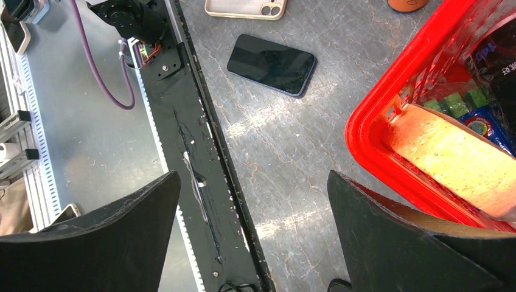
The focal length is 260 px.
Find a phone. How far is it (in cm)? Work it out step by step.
Location: (271, 64)
Edges: (263, 84), (279, 44)
Apparent size = √((279 - 263)² + (84 - 44)²) = 43 px
Physical size ≈ 6.9 cm
Distance from the camera = focal length × physical size / apparent size = 260 × 6.9 / 43 = 41.7 cm
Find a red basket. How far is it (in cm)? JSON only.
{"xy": [463, 18], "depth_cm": 14.5}
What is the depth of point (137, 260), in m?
0.10
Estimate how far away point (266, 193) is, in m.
0.44
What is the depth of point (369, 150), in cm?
15.5
